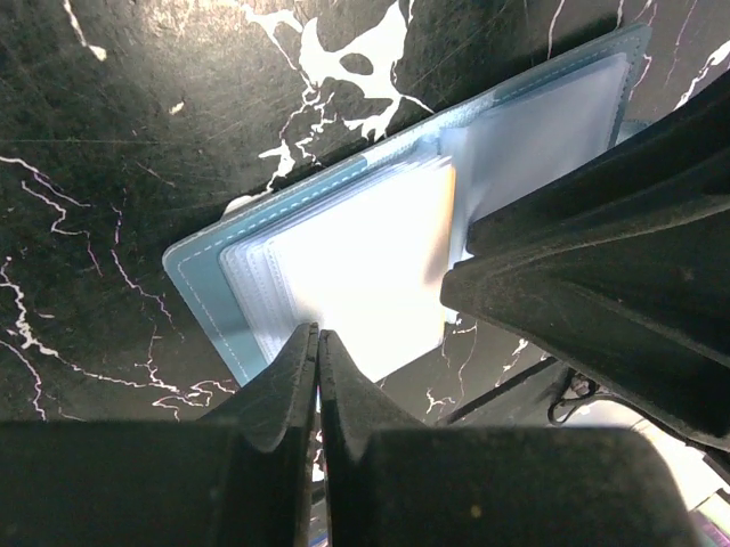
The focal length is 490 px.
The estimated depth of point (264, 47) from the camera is 0.101 meters.
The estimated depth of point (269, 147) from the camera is 0.117 meters.
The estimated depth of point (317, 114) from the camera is 0.118 meters.
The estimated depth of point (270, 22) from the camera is 0.098 meters.
